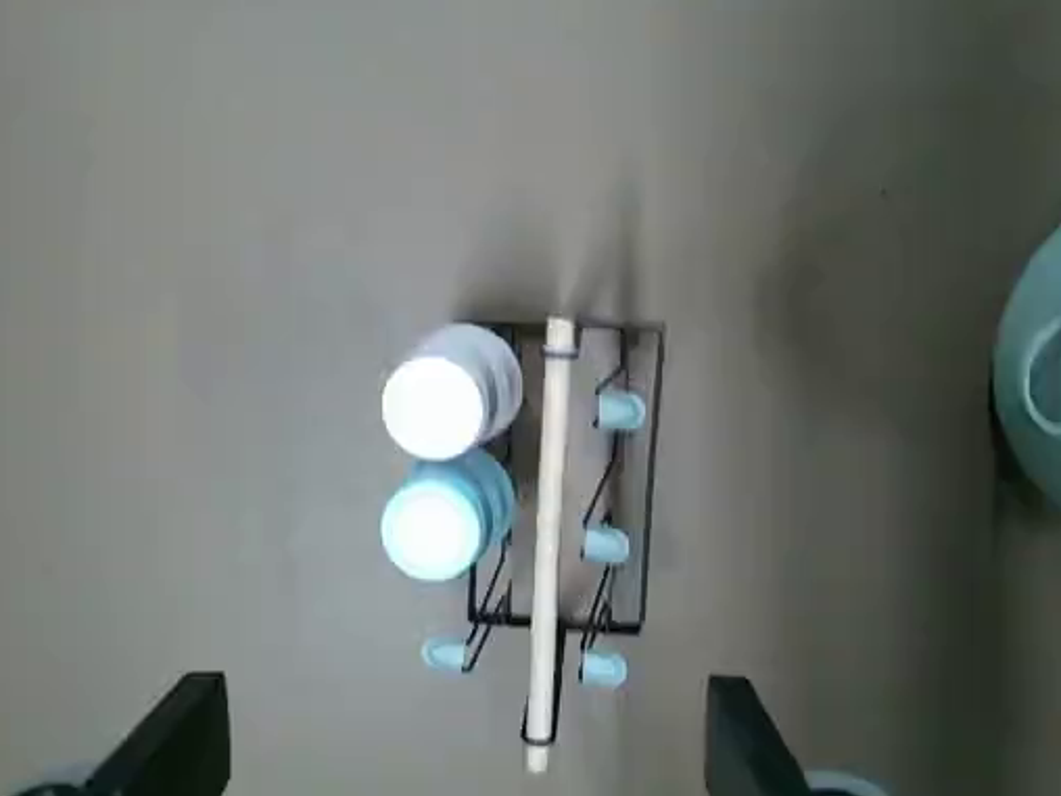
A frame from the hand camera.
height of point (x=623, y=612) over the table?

It's 0.000 m up.

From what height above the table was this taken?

It's 0.592 m up.

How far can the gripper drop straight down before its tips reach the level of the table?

I'd estimate 0.445 m.

